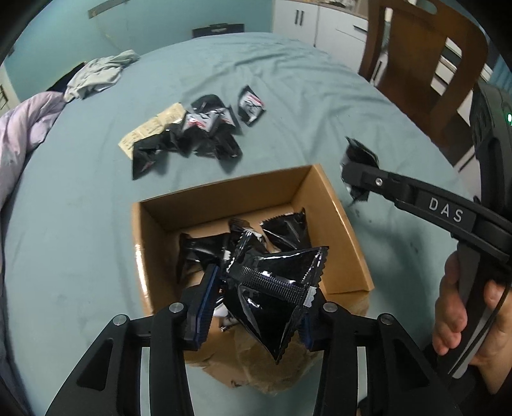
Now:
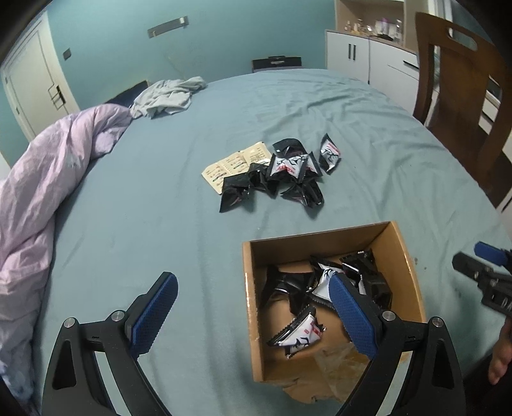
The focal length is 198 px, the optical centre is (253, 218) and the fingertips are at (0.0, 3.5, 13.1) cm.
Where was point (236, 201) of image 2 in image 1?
[147, 166]
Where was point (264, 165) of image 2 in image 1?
[175, 124]
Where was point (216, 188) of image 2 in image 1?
[130, 155]
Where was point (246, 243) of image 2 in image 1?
[136, 204]
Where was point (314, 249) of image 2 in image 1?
[226, 206]
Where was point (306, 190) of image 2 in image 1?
[219, 143]
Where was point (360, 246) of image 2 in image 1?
[282, 201]
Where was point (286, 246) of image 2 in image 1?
[190, 205]
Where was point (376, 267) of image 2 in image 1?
[307, 230]
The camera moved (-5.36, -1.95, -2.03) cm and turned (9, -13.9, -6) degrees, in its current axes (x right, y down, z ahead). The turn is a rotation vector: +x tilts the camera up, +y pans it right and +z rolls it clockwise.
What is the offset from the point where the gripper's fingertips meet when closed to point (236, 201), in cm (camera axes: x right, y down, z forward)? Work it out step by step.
Same point in image 1: (147, 166)
Lens distortion: too large to triangulate
Depth ≈ 30.6 cm
Right of the camera = (x - centre x) × depth / focal length = (236 - 253) × 30.6 / 198 = -2.6 cm
Down from the camera = (y - centre y) × depth / focal length = (201 - 218) × 30.6 / 198 = -2.6 cm
From the fingertips = (right, down, depth) - fingertips = (-2.6, -2.6, 30.6) - (0.0, 3.5, 13.1) = (-2.6, -6.1, 17.5) cm
Between the fingers? no
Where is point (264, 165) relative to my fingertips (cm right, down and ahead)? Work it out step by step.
Same point in image 1: (175, 124)
Lens distortion: too large to triangulate
Depth ≈ 30.8 cm
Right of the camera ≈ 1.6 cm
Down from the camera ≈ -8.4 cm
From the fingertips = (right, down, depth) - fingertips = (1.6, -8.4, 30.8) - (0.0, 3.5, 13.1) = (1.6, -11.9, 17.7) cm
Between the fingers? no
